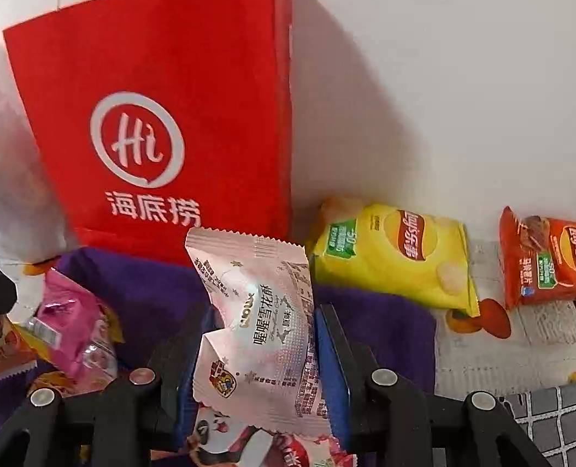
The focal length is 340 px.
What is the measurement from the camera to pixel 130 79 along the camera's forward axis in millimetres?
193

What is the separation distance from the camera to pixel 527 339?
0.915 feet

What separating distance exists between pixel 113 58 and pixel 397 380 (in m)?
0.236

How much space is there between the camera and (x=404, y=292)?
0.294 meters

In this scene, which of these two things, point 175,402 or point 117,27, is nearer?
point 175,402

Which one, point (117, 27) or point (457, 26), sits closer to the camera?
point (117, 27)

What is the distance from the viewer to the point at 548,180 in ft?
1.053

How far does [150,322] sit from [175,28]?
0.795 ft

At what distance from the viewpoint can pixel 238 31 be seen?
0.165 metres

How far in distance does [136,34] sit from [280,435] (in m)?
0.276

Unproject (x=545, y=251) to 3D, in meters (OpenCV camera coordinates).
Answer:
(0.300, 0.022, 0.308)

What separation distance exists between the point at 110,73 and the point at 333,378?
0.227 meters

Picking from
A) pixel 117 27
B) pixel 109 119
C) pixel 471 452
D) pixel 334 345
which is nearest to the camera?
pixel 471 452

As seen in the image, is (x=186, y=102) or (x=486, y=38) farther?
(x=486, y=38)

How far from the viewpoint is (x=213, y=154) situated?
22.8 centimetres

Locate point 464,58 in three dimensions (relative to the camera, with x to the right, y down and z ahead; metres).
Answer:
(0.167, -0.160, 0.251)

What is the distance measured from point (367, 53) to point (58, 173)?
30.4cm

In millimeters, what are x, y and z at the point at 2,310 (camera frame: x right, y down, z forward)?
(-127, 36, 108)

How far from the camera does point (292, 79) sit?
290mm

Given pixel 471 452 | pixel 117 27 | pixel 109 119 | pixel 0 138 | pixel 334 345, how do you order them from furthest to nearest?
pixel 0 138, pixel 109 119, pixel 117 27, pixel 334 345, pixel 471 452

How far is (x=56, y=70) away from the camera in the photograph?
0.187 m

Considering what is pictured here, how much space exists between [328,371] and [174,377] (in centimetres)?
4.3

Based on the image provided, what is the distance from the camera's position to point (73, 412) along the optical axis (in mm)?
62
